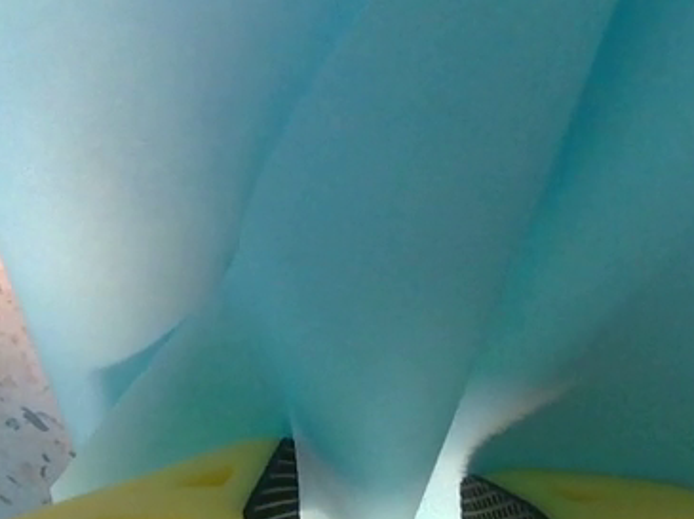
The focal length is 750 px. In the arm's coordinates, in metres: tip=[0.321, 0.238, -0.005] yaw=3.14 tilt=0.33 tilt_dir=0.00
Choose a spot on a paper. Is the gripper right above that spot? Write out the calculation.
Paper: pixel (558, 122)
Going straight down, the gripper lands at: (405, 474)
Error right in the picture ≈ 0.016 m
Error up in the picture ≈ 0.050 m
Picture right, in the arm's axes = (cos(yaw), sin(yaw)) = (cos(3.14), sin(3.14)) = (-1.000, 0.002)
Picture up, in the arm's axes = (-sin(yaw), cos(yaw)) = (-0.002, -1.000)
Move = error right × picture right + error up × picture up = 0.016 × (-1.000, 0.002) + 0.050 × (-0.002, -1.000) = (-0.016, -0.050) m
New position = tip + move = (0.321, 0.238) + (-0.016, -0.050) = (0.305, 0.188) m
Distance to move = √((-0.016)² + (-0.050)²) = 0.052 m
Lined up (within 0.02 m)? 0.052 ≥ 0.02, so no
